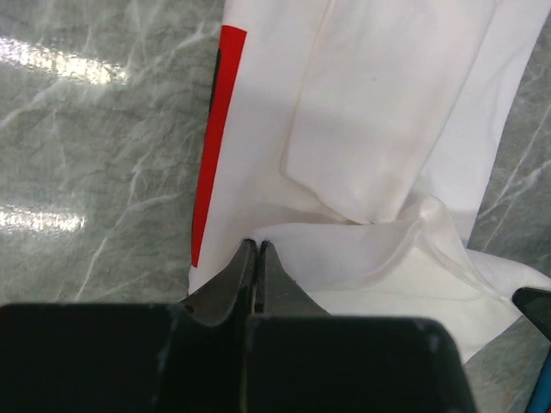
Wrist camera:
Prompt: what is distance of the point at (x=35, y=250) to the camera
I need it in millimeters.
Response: It's about 183 millimeters away.

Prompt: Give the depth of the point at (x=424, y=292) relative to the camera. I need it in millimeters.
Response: Roughly 235 millimeters.

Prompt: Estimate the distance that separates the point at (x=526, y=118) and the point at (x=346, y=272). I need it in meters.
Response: I'd say 0.229 meters.

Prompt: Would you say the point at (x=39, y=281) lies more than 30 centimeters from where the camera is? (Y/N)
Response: N

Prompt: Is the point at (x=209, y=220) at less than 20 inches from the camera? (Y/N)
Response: Y

